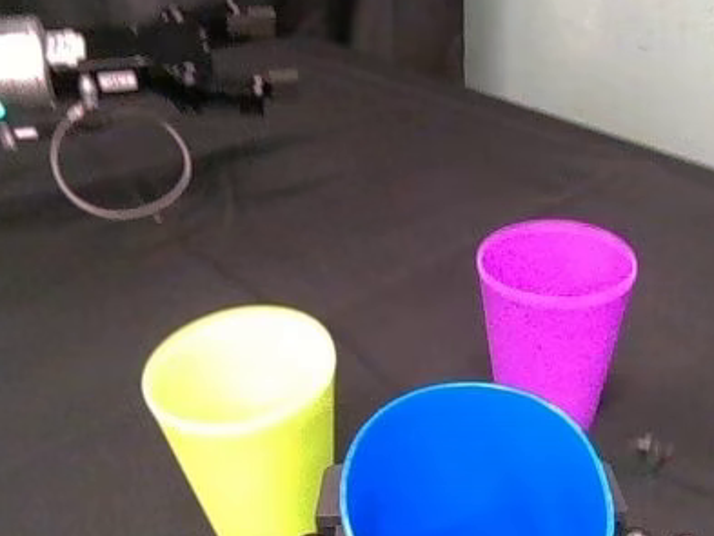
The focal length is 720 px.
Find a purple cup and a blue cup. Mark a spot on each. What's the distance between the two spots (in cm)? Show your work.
Purple cup: pixel (558, 309), depth ≈ 25.7 cm
Blue cup: pixel (469, 515), depth ≈ 18.7 cm
Gap across the image ≈ 6.2 cm
Depth gap = 25.7 - 18.7 = 7.0 cm
Total distance = sqrt(gap across the image^2 + depth gap^2) = sqrt(6.2^2 + 7.0^2) = 9.4 cm
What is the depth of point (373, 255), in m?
0.46
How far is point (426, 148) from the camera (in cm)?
60.6
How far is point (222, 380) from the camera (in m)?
0.27
